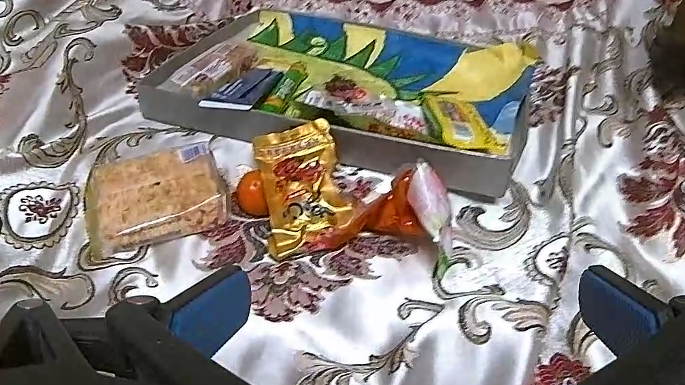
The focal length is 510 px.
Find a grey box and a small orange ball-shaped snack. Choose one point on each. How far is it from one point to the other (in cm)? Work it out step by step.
Grey box: at (467, 171), depth ≈ 38.4 cm
Small orange ball-shaped snack: at (252, 189), depth ≈ 36.0 cm
Difference across the image ≈ 16.0 cm
Depth difference = 38.4 − 36.0 = 2.4 cm
Distance = √(difference across the image² + depth difference²) = √(16.0² + 2.4²) = 16.2 cm
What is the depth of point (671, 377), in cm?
6.2
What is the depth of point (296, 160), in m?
0.378
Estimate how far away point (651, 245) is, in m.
0.376
